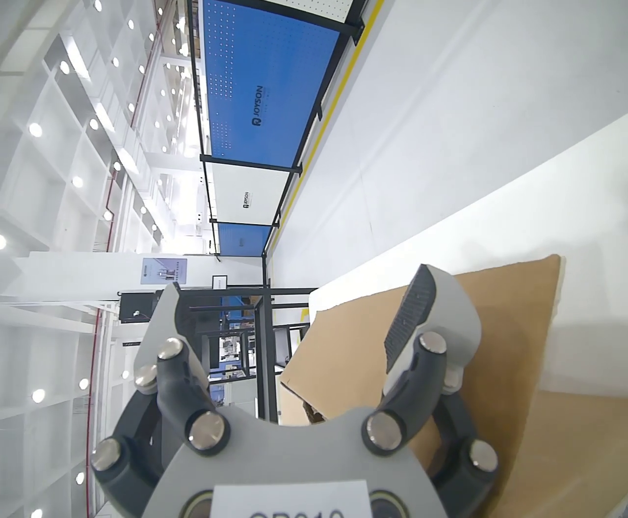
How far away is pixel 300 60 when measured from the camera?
179.3 centimetres

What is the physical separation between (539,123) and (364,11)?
1.611m

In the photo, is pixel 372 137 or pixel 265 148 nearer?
pixel 372 137

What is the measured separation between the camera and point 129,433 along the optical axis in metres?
0.065

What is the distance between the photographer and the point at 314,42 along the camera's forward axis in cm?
168.3

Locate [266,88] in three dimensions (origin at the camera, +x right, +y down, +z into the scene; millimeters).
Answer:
(-369, -1430, 1951)

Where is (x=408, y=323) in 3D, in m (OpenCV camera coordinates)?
(0.036, 0.025, 0.087)

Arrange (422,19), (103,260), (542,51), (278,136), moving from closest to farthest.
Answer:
1. (542,51)
2. (422,19)
3. (278,136)
4. (103,260)

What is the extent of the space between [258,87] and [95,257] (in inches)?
133.67

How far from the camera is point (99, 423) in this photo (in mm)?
4057

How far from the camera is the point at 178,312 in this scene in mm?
96

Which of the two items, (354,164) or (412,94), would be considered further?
(354,164)

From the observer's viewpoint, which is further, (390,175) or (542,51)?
(390,175)

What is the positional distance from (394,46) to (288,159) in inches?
64.88

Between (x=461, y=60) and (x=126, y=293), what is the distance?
4476 mm

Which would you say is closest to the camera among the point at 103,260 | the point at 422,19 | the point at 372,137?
the point at 422,19

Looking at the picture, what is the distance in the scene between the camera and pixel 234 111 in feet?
6.902

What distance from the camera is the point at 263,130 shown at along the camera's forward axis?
2.360 meters

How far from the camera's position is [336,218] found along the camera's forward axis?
2.112m

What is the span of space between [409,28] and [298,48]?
2.845 ft

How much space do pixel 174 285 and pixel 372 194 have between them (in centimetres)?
160.6

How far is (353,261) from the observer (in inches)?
71.88

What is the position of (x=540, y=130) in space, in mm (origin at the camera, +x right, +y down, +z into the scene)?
(710, -389, 666)
